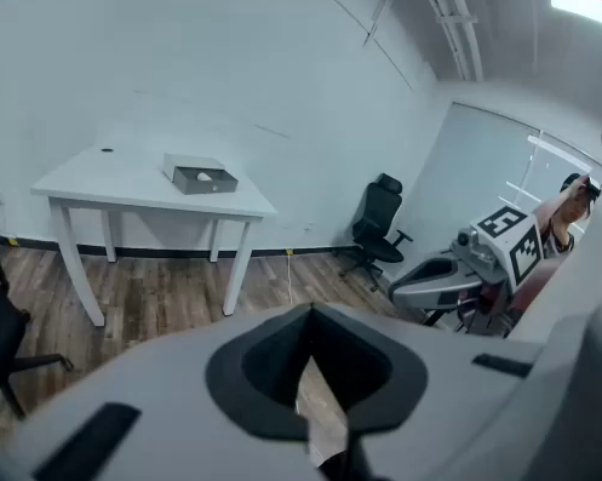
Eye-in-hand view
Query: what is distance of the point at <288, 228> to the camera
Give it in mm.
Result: Approx. 1669 millimeters
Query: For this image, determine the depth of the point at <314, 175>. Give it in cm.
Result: Approx. 144.7 centimeters
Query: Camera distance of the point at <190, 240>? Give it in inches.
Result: Approx. 47.7 inches
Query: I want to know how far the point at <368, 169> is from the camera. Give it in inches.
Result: Approx. 68.9 inches
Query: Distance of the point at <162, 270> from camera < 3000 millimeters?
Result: Yes
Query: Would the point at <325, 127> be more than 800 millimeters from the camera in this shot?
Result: Yes
